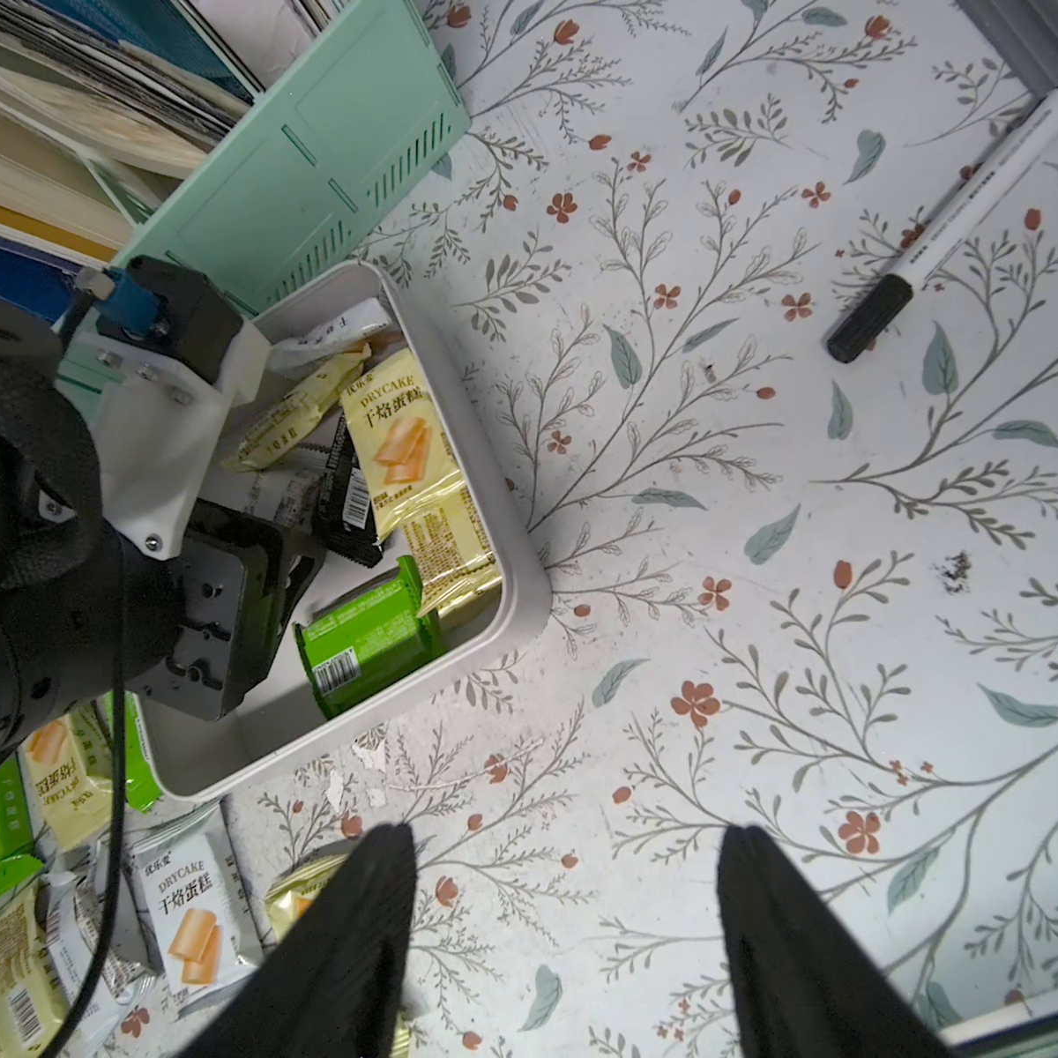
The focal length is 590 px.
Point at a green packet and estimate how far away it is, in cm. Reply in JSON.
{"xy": [365, 644], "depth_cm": 29.1}
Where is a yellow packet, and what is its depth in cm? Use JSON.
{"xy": [301, 409], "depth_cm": 30.6}
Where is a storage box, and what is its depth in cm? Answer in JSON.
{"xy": [242, 743], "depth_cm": 31.4}
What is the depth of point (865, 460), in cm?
26.5
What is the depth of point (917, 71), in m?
0.29
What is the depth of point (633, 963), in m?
0.26
